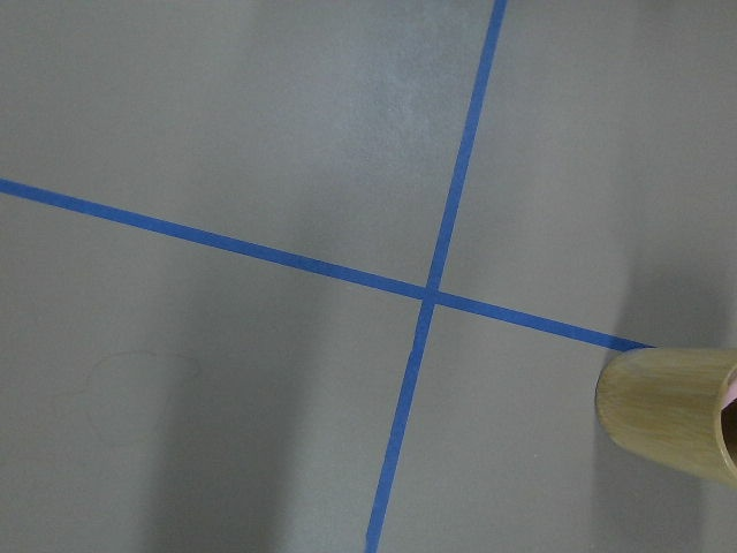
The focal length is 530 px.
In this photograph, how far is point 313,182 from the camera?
0.416m

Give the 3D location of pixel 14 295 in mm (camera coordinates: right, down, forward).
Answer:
(-263, 15, 393)

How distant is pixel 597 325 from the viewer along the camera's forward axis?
0.414 m

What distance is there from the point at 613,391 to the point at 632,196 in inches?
6.22

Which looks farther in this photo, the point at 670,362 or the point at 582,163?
the point at 582,163

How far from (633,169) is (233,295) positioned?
13.15 inches

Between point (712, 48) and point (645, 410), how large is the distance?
12.61 inches

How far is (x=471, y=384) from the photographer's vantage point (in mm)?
403

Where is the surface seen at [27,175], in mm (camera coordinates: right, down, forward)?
(-262, -76, 405)

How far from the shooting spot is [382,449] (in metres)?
0.393

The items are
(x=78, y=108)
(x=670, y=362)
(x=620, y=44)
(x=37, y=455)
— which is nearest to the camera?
(x=670, y=362)

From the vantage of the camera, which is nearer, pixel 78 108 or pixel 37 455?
pixel 37 455

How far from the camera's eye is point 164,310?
39.8cm

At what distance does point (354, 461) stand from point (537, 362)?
0.515 feet

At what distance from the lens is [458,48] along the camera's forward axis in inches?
17.19

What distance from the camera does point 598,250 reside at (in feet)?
1.383

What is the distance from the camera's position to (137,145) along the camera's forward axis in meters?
0.412

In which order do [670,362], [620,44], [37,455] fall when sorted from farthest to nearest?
[620,44]
[37,455]
[670,362]

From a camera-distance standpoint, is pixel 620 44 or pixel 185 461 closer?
pixel 185 461

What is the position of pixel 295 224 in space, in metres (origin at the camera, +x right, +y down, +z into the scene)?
(-0.058, -0.039, 0.411)

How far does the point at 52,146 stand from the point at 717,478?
1.638 feet

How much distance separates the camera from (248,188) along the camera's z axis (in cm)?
41.3

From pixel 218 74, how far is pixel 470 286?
260 millimetres
